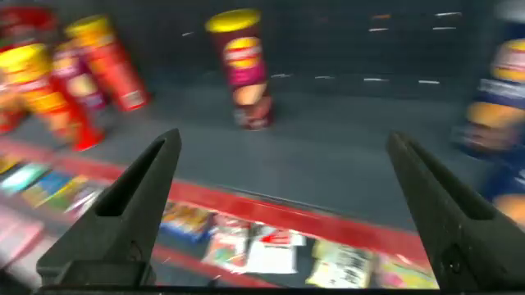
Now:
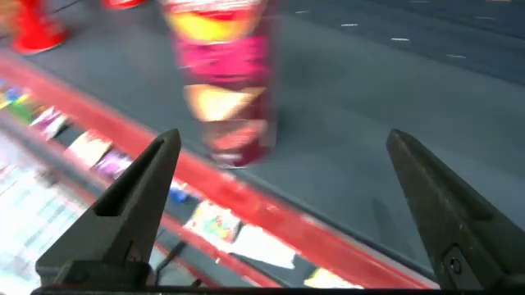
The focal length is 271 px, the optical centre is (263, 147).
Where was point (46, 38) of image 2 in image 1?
[93, 139]
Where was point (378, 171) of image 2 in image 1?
[300, 167]
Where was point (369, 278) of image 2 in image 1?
[298, 221]
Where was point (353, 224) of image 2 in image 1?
[286, 196]
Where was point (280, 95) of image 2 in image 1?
[240, 138]
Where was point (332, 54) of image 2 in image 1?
[270, 106]
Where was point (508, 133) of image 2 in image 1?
[378, 128]
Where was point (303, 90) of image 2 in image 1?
[254, 132]
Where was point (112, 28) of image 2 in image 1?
[130, 123]
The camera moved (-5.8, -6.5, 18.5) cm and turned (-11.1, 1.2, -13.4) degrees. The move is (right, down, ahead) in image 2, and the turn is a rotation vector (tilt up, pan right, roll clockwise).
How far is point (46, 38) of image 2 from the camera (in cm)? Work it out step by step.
Same point in image 1: (93, 139)
Lens distortion: small
With the camera's turn undone = (93, 139) rotated by (11.1, -1.2, 13.4) degrees = (91, 43)
Shift in x = 91 − 46 = 45 px
Pixels from centre = 91 − 263 = -172 px
Depth = (focal length × move right − pixels from centre × move ahead) ÷ shift = (271 × (-5.8) − (-172) × 18.5) ÷ 45 = (-1571.8 − (-3182)) ÷ 45 = 1610.2 ÷ 45 = 35.8 cm
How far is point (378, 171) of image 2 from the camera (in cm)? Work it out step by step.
Same point in image 1: (300, 167)
Lens distortion: small
With the camera's turn undone = (300, 167) rotated by (11.1, -1.2, 13.4) degrees = (295, 122)
Shift in x = 295 − 378 = -83 px
Pixels from centre = 295 − 263 = 32 px
Depth = (focal length × move right − pixels from centre × move ahead) ÷ shift = (271 × (-5.8) − 32 × 18.5) ÷ (-83) = (-1571.8 − 592) ÷ (-83) = -2163.8 ÷ (-83) = 26.1 cm
